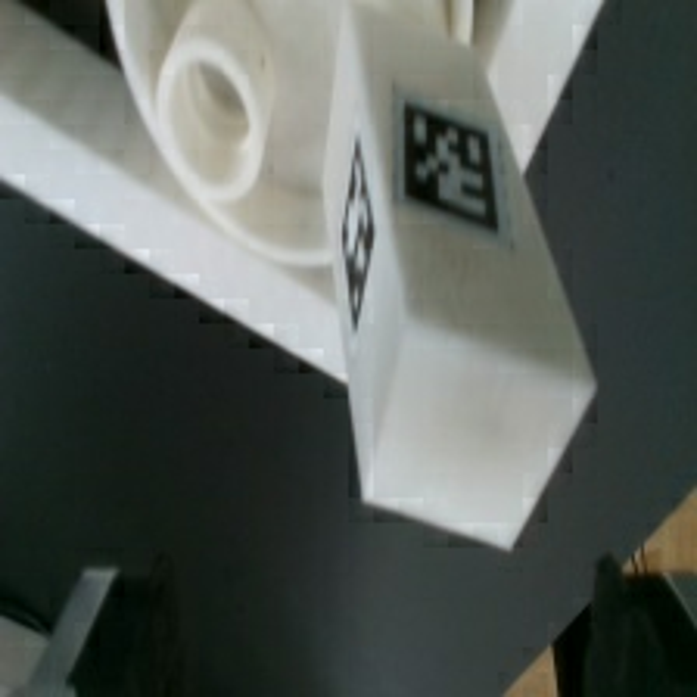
### Looking at this photo, what's the depth of the spot at pixel 598,132? Reply in plain English.
The spot at pixel 598,132 sits about 18 centimetres away.

### Please report the distance between the lens and the spot at pixel 269,147. Reply in plain English.
Around 18 centimetres.

### How far back from the lens is the spot at pixel 29,396? Reply in plain English.
It's 26 centimetres away.

### Depth to the spot at pixel 633,427, please. Reply in plain English.
Maybe 24 centimetres.

### Depth check: is the spot at pixel 508,409 in front of the spot at pixel 163,315 from the camera's point of view? (Y/N)
Y.

### What is the distance between the camera and the spot at pixel 462,294? Reply in plain English.
It's about 9 centimetres away.

### how far the spot at pixel 163,315 from the spot at pixel 29,396
Reply in plain English.
It comes to 9 centimetres.

### Estimate, in the real 3D scene, the distance from the spot at pixel 508,409 to the spot at pixel 633,427. Reply in plain English.
They're about 18 centimetres apart.

